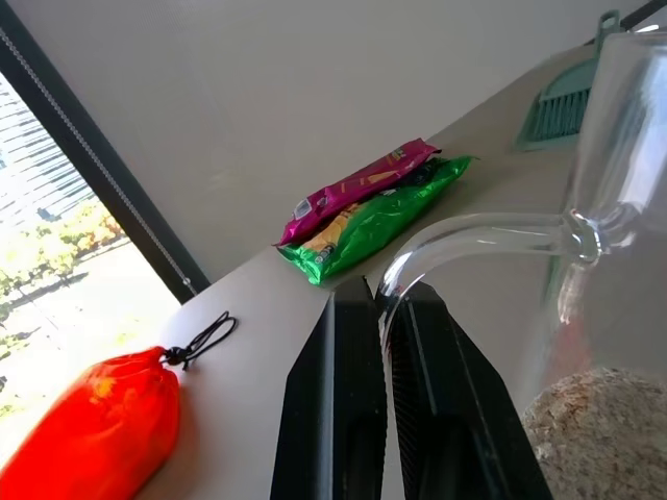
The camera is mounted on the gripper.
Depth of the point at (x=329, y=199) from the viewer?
418 millimetres.

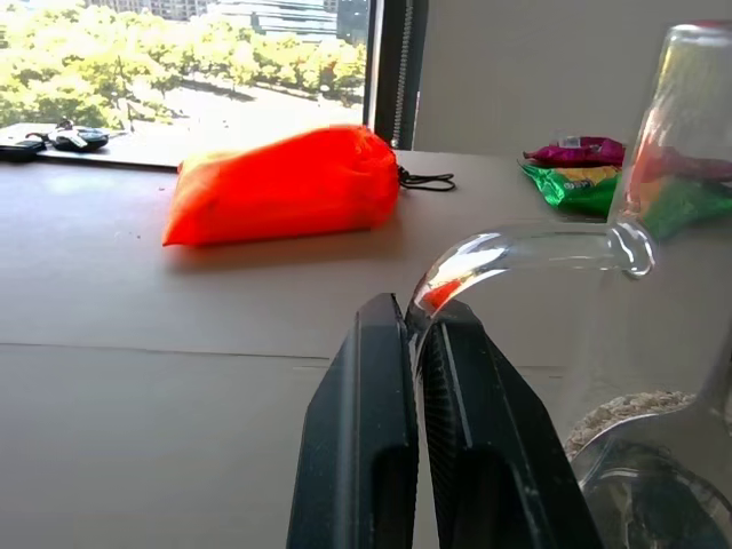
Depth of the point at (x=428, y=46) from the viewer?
651 millimetres.

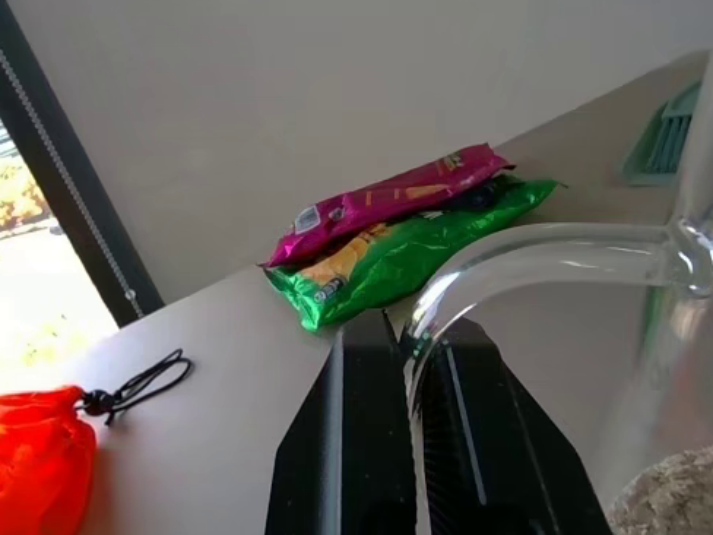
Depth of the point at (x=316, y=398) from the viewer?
73 millimetres.

